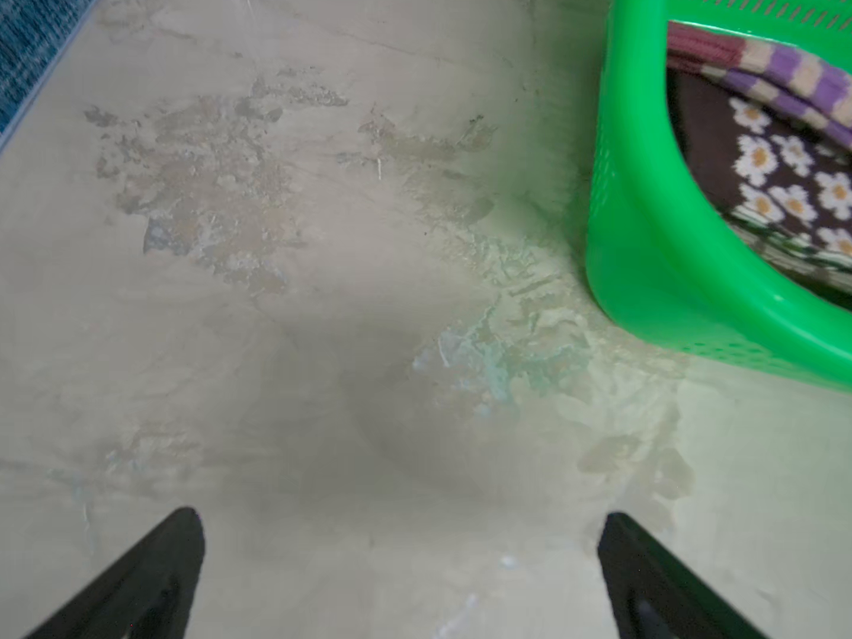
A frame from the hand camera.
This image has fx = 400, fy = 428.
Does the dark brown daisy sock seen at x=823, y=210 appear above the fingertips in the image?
Yes.
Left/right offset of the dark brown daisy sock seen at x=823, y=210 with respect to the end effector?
17.0 centimeters to the right to line up with the dark brown daisy sock seen at x=823, y=210.
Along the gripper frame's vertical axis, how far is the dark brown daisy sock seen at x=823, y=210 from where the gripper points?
Offset is 4.8 centimeters up.
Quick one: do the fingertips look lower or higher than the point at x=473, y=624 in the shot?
In the shot, the fingertips appear higher than the point at x=473, y=624.
